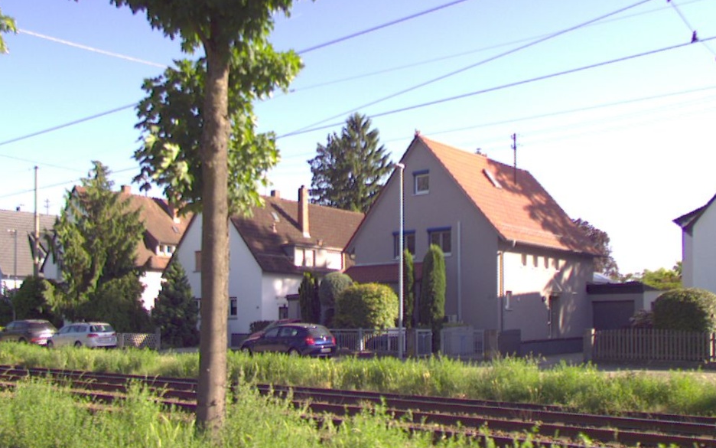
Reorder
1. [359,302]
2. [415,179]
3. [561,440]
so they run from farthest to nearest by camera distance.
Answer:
[415,179] → [359,302] → [561,440]

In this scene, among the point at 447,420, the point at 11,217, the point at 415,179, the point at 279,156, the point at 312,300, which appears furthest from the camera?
the point at 11,217

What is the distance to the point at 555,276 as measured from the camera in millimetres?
37725

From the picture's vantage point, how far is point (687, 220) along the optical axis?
1297 inches

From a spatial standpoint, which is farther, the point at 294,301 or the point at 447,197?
the point at 294,301

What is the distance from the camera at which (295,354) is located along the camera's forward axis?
2675cm

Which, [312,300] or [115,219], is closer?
[312,300]

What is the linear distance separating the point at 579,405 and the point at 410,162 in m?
24.7

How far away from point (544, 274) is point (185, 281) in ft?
62.0

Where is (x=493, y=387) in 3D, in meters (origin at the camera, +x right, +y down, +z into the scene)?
(2.55, 2.97, 14.22)

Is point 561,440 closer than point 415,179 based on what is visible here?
Yes

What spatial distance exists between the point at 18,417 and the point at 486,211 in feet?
91.7

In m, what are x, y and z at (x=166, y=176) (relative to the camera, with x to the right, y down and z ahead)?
(-1.87, -0.45, 7.43)

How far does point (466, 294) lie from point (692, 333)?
12.4 metres

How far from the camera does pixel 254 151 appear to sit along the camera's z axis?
7.95 m

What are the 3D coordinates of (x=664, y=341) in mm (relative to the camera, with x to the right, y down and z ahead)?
(9110, 3430, 23090)

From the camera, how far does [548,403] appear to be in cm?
1332

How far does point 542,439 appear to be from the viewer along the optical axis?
10.1m

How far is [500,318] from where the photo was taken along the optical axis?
3311 cm

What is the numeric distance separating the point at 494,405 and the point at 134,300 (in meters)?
33.1

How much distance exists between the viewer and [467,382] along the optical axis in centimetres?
1467

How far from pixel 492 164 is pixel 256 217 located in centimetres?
1443

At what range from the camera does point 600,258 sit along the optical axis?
40.9 metres
